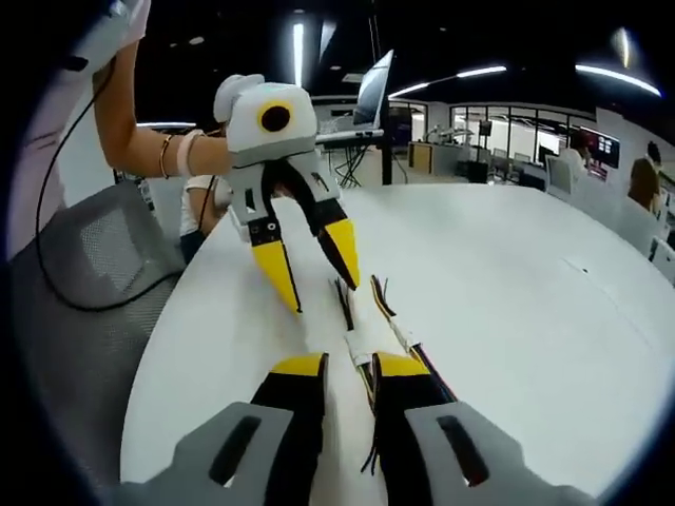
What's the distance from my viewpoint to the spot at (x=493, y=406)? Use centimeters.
It's about 10.0 centimeters away.
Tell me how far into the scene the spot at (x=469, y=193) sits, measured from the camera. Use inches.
Depth: 21.4 inches.
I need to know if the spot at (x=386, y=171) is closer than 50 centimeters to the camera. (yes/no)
No.
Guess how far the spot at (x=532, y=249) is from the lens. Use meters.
0.269 meters from the camera.
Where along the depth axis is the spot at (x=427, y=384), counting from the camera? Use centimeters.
Roughly 7.2 centimeters.
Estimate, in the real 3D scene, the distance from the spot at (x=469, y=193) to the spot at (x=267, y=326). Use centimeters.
It comes to 60.7 centimeters.
